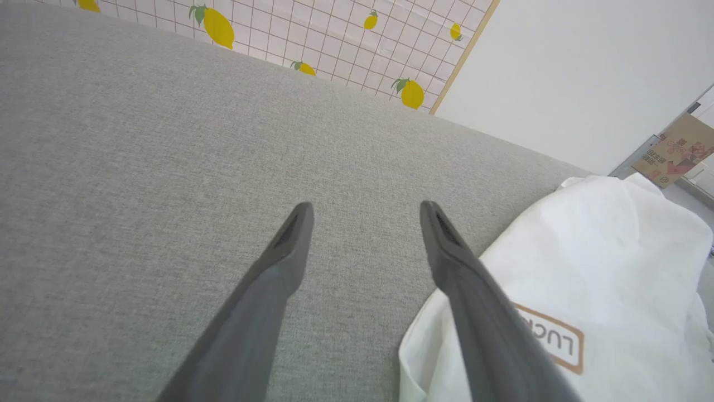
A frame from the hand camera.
How far do you reckon the lemon-patterned wall seen at (334, 33) is from the garment seen at (602, 252)? In meters, please. Roughly is fine. Return JSON.
Answer: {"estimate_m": 0.77}
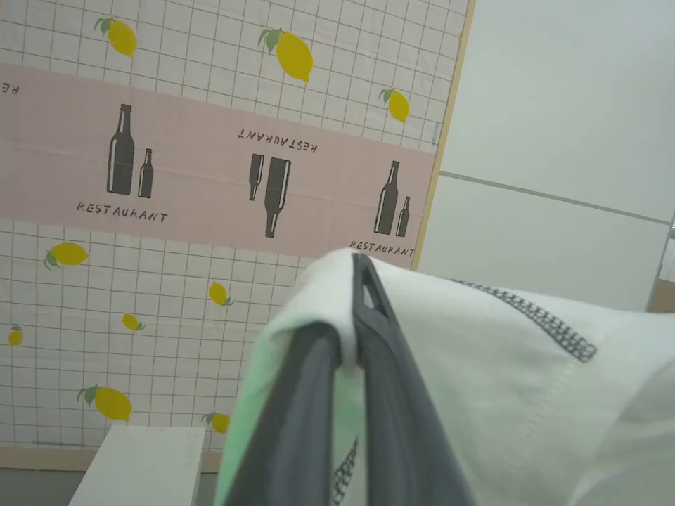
How far do you reckon the lemon-and-bottle patterned wall seen at (97, 175) is from the rigid white box seen at (142, 464)? In meters, please. Roughly is fine. Return JSON.
Answer: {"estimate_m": 0.62}
